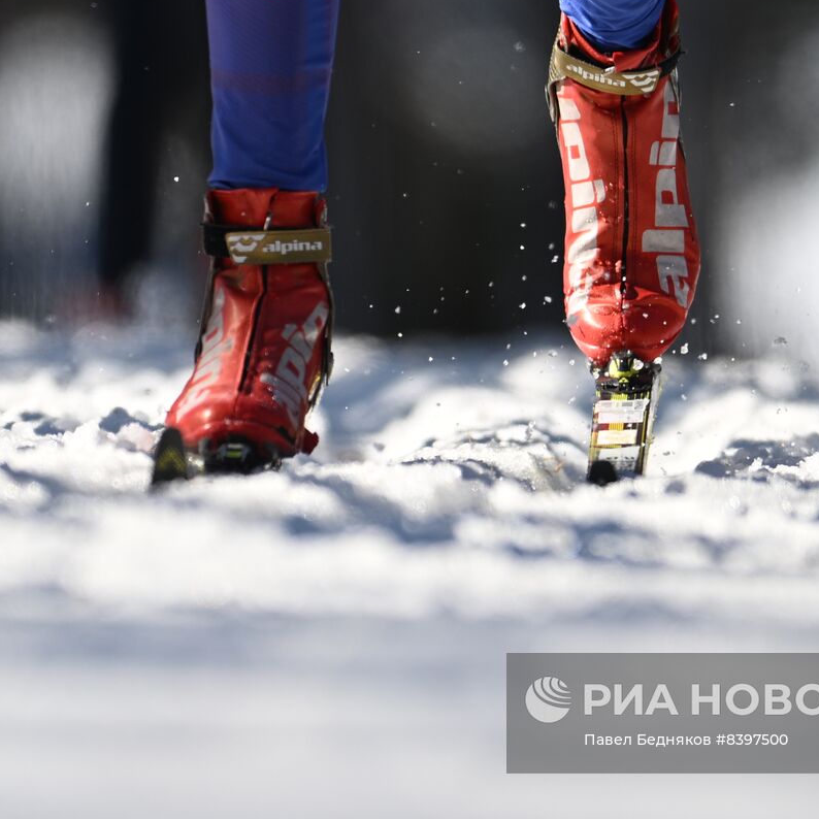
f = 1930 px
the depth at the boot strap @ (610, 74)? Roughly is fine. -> It's 136 centimeters away.
